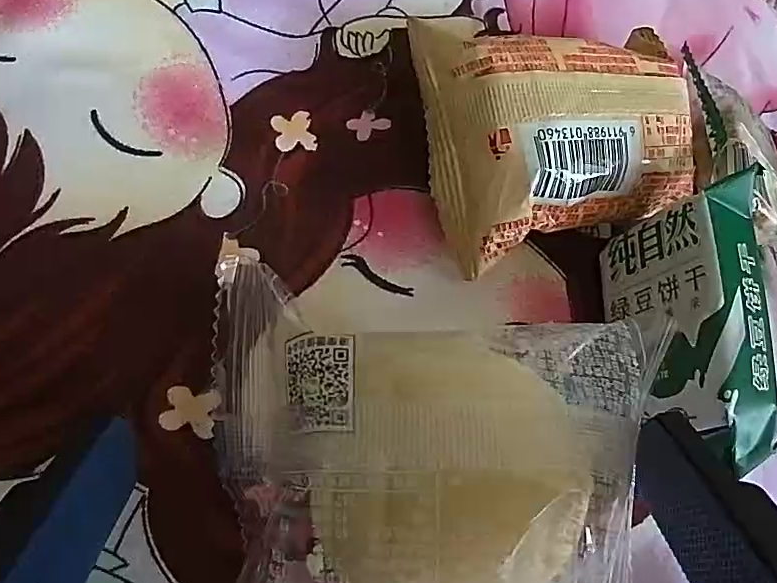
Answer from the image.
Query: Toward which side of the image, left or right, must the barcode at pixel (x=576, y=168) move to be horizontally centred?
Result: left
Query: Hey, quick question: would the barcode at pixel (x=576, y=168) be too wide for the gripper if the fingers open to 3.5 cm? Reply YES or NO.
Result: NO
